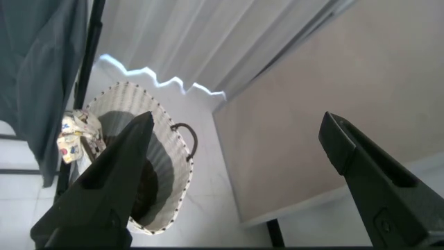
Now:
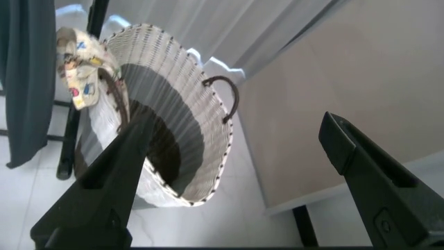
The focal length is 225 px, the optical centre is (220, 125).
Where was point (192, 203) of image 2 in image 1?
[153, 232]
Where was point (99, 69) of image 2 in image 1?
[81, 136]
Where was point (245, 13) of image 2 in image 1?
[220, 49]
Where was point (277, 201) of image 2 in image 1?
[250, 216]
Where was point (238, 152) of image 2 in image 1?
[217, 172]
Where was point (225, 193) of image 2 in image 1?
[202, 211]
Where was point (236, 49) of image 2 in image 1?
[215, 77]
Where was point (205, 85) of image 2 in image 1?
[172, 129]
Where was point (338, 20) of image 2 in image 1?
[299, 56]
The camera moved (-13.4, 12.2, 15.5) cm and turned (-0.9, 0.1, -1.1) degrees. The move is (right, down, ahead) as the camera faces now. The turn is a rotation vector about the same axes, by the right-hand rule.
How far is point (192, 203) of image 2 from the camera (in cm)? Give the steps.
Match in image 1: (153, 232)
Lens distortion: small
Without the rotation = (153, 232) rotated by (0.9, -0.1, 1.1) degrees = (151, 226)
Shift in x = 151 - 192 = -41 px
Pixels from centre = 151 - 220 = -69 px
Depth = (focal length × move right - pixels from centre × move ahead) / shift = (225 × (-13.4) - (-69) × 15.5) / (-41) = (-3015 - (-1069.5)) / (-41) = -1945.5 / (-41) = 47.5 cm
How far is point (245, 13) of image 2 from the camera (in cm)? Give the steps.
Match in image 1: (220, 49)
Lens distortion: small
Without the rotation = (220, 49) rotated by (0.9, -0.1, 1.1) degrees = (221, 45)
Shift in y = 45 - 13 = 32 px
Pixels from centre = 45 - 125 = -80 px
Depth = (focal length × move down - pixels from centre × move ahead) / shift = (225 × 12.2 - (-80) × 15.5) / 32 = (2745 - (-1240)) / 32 = 3985 / 32 = 124.5 cm
